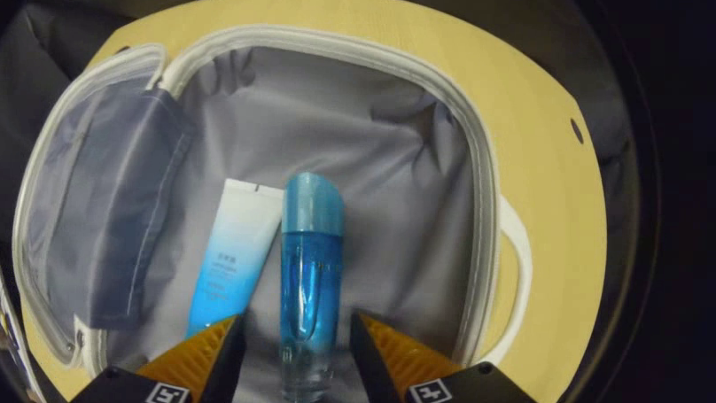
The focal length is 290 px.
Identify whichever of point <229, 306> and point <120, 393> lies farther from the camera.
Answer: Point <229, 306>.
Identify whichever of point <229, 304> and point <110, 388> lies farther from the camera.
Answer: Point <229, 304>.
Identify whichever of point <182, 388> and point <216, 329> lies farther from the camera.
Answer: Point <216, 329>.
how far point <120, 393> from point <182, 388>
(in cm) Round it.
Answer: 2 cm.
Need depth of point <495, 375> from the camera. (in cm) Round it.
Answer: 8 cm.
